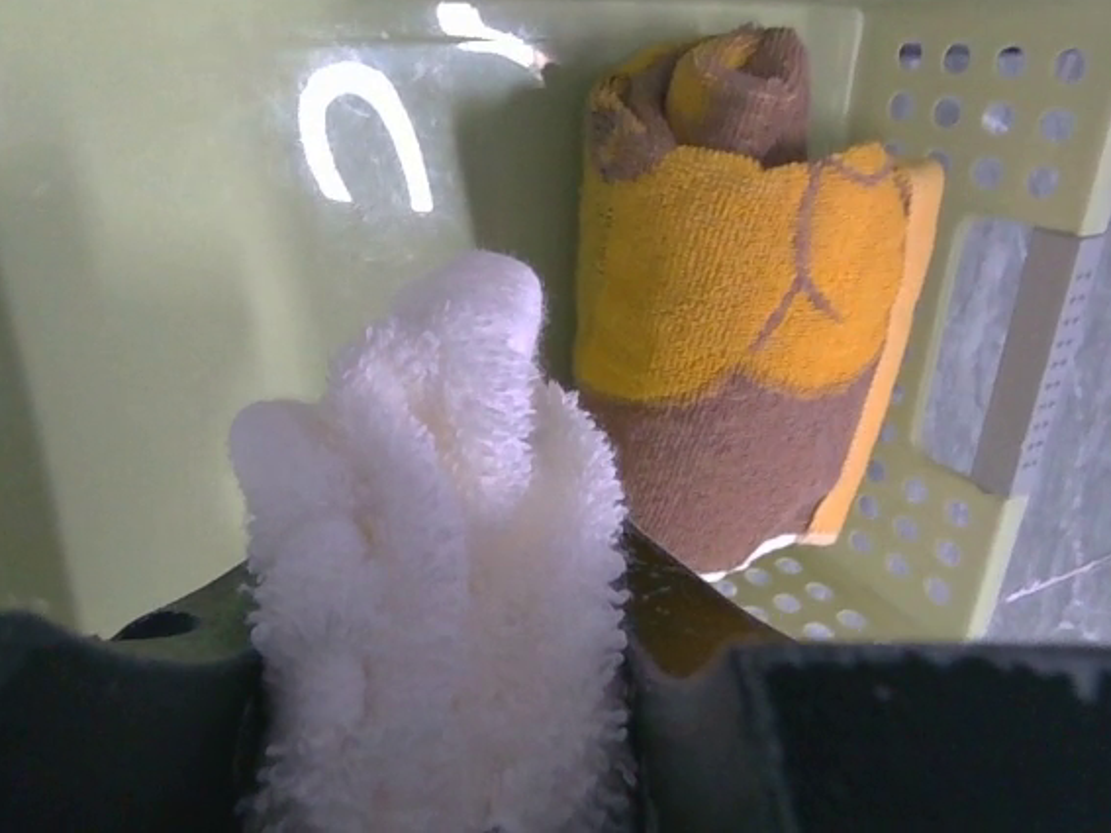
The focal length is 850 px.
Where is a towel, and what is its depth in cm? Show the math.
Pixel: (428, 485)
Edge pixels: (249, 557), (617, 537)
Span in pixels = sqrt((617 - 249)^2 + (557 - 537)^2) = 369 px
True span ≈ 3.6 cm
Depth = focal length * true span / span in pixels = 850 * 3.6 / 369 = 8.3 cm
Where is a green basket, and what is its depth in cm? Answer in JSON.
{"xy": [104, 132], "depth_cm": 18.2}
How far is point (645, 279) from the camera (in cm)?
19.5
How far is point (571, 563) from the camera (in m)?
0.08
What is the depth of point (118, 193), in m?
0.19
